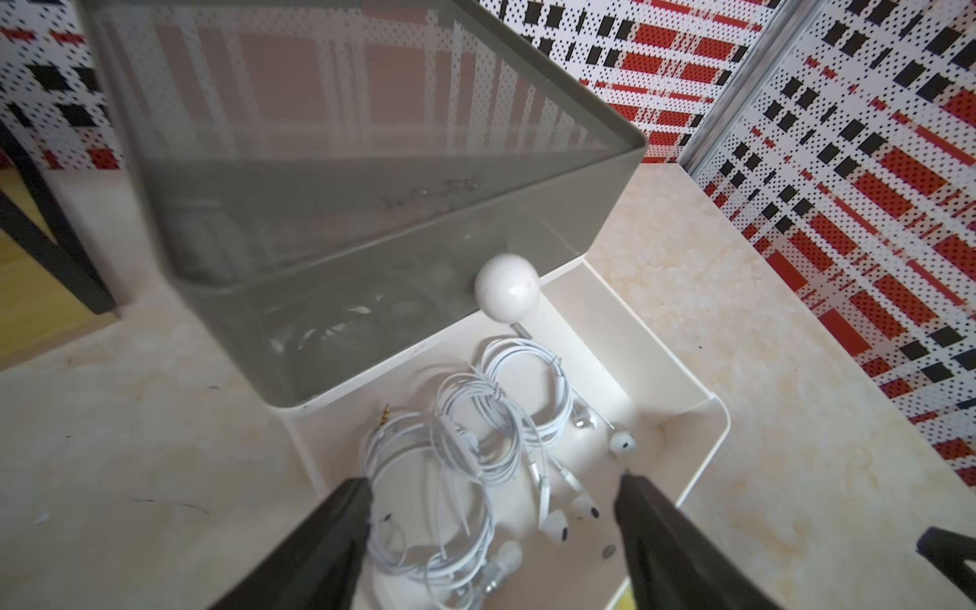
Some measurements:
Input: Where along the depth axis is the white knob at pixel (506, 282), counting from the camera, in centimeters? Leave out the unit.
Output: 13.9
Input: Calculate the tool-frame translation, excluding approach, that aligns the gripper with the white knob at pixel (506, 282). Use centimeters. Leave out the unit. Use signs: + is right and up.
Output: +0.5, +3.2
